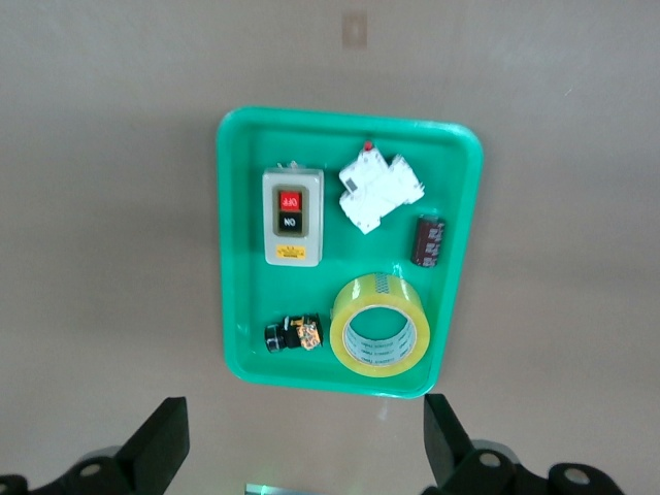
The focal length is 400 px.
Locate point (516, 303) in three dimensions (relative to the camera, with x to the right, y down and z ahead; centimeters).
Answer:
(21.7, 6.1, 47.2)

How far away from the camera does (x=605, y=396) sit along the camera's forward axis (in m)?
0.514

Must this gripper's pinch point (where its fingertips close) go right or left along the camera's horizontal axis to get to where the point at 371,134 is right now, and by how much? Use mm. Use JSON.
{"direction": "right", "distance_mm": 49}

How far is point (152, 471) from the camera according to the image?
0.394 ft

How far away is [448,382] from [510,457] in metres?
0.166

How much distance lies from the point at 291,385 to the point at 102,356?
0.268m

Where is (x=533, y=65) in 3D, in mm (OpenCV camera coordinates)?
(189, -176, 374)

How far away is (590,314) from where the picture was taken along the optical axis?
1.543ft

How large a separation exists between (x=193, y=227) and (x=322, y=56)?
23.4 centimetres

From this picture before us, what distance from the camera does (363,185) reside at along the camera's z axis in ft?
1.295

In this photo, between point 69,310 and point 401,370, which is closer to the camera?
point 401,370

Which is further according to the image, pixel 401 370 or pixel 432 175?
pixel 401 370

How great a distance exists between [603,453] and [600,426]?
0.168 ft

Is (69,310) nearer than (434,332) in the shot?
No

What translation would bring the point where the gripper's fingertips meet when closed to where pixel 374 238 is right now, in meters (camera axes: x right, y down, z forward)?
(0.057, -0.077, 0.287)

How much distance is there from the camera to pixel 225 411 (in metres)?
0.569

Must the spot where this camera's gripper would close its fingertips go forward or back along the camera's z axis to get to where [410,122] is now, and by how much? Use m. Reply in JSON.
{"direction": "forward", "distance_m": 0.220}

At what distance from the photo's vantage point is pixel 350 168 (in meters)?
0.391

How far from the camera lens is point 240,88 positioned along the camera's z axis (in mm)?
400

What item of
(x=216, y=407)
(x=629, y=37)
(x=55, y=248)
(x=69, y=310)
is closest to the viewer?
(x=629, y=37)

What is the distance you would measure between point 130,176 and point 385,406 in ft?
1.417

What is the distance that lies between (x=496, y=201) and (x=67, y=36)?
0.468 meters

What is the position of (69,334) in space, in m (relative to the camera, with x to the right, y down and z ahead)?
(-0.356, 0.112, 0.535)

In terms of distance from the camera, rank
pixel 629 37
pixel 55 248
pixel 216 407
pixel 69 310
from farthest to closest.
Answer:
pixel 216 407 > pixel 69 310 > pixel 55 248 > pixel 629 37

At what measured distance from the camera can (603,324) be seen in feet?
1.555

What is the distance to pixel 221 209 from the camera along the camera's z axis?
42.2 cm

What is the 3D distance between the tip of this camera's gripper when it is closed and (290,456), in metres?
0.498
